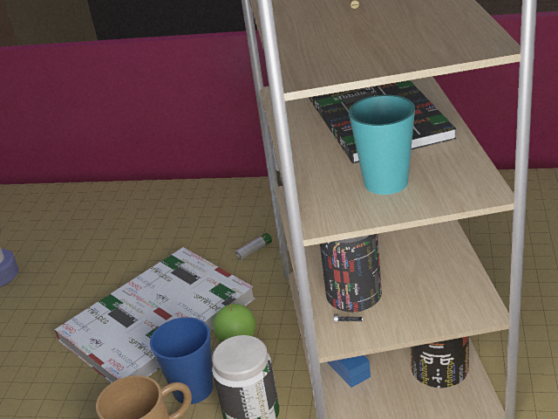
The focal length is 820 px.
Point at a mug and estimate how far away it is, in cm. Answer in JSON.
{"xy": [139, 399], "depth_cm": 104.2}
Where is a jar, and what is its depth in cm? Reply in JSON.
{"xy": [352, 272], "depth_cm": 90.5}
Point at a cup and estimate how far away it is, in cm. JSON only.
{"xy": [189, 367], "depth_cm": 103.6}
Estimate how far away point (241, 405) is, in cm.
99.4
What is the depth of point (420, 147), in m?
0.921
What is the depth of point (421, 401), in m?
1.030
